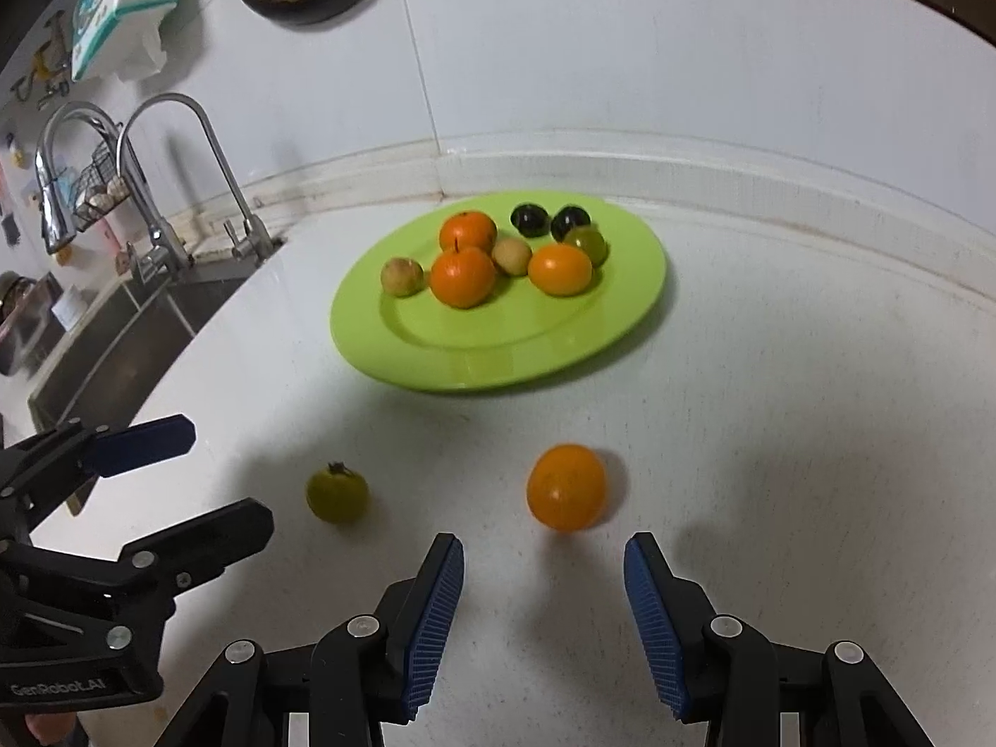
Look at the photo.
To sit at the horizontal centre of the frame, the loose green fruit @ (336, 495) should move right.
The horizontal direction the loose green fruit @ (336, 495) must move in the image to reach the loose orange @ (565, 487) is right.
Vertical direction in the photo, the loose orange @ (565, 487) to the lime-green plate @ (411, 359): up.
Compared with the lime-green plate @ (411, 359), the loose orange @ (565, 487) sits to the right in the photo.
